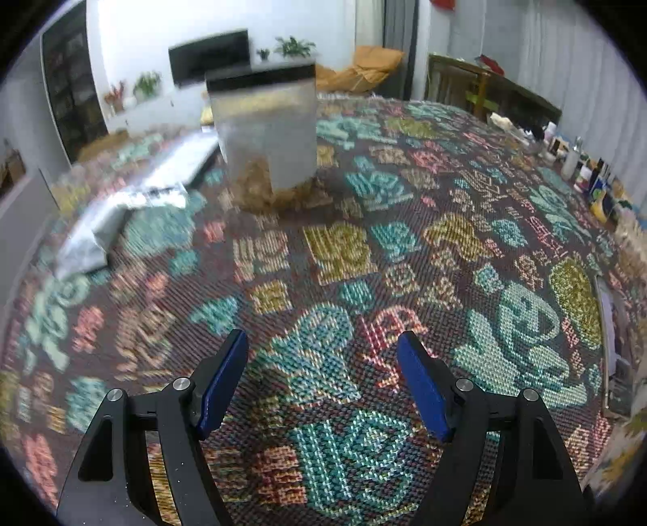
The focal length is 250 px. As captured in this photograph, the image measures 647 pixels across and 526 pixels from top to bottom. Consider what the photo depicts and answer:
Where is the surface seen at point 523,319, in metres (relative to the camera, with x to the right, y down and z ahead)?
(0.144, 0.036, 0.131)

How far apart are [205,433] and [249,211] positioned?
17.8 centimetres

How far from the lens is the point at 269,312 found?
143mm

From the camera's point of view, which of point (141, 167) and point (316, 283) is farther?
point (141, 167)

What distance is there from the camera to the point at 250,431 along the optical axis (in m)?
0.100

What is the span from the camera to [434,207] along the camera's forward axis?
0.675 ft

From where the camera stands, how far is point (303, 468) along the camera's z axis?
88 millimetres

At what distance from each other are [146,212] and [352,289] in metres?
0.221

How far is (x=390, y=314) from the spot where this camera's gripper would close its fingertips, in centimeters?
4.3

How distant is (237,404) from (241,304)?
0.060 meters

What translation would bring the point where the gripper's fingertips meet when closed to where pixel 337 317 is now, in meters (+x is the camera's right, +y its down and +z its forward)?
(0.009, -0.009, 0.012)

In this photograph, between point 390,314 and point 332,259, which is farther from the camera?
point 332,259

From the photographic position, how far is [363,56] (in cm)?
163.2

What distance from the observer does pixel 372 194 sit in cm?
21.7

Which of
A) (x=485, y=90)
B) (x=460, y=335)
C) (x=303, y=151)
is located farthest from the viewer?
(x=485, y=90)

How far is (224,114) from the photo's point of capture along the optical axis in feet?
0.468

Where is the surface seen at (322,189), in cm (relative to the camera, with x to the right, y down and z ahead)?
(0.3, -7.2, 22.2)

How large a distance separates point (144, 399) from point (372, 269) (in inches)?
5.72

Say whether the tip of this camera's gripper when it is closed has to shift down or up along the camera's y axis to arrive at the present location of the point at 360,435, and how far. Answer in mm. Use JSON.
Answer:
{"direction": "down", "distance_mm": 42}

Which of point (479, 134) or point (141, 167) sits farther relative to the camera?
point (479, 134)

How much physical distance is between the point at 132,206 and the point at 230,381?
0.224m

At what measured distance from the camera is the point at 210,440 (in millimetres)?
95

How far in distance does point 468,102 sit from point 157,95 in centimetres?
309.3

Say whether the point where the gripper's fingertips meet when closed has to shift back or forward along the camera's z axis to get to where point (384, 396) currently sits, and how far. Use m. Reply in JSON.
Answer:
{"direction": "back", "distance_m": 0.019}

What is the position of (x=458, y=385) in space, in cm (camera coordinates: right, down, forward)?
(4.8, 4.0, 7.0)

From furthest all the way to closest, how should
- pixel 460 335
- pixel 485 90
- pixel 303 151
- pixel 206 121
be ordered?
pixel 485 90 → pixel 206 121 → pixel 303 151 → pixel 460 335

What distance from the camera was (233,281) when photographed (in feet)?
0.516
